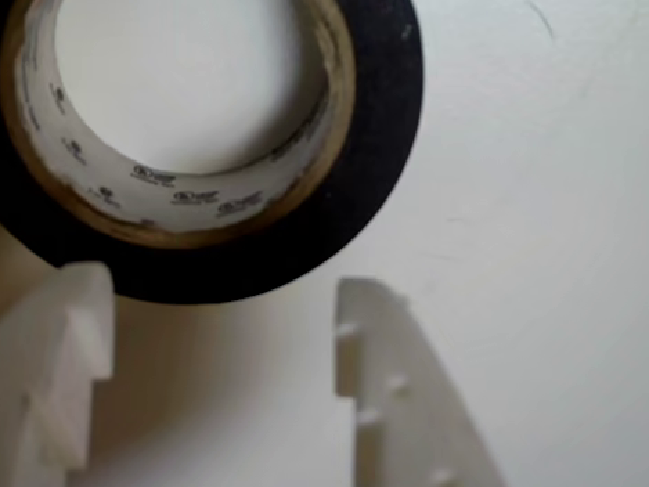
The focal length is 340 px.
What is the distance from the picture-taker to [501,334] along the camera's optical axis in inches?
6.52

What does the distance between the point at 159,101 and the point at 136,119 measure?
11mm

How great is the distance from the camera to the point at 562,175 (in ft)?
0.46

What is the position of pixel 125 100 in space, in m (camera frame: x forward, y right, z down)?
(0.106, -0.069, -0.050)

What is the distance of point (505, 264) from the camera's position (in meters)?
0.15

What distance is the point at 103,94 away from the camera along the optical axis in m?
0.10

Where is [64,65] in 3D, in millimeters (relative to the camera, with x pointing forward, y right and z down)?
(98, -87, -59)

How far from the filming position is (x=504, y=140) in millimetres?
132

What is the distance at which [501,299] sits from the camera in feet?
0.52

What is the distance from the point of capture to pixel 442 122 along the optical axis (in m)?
0.12

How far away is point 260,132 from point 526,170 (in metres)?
0.10

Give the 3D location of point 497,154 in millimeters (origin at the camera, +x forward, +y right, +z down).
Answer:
(133, 63, -33)

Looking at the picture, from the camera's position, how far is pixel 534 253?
153 mm

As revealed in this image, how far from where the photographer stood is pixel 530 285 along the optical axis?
0.16 meters

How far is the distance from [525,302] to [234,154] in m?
0.14
